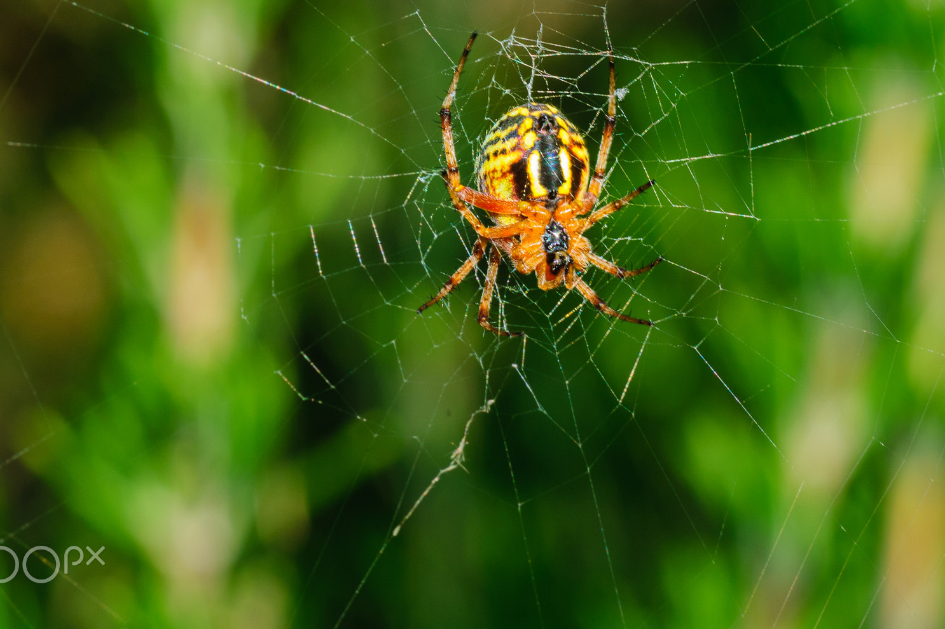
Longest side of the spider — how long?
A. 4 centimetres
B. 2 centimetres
B
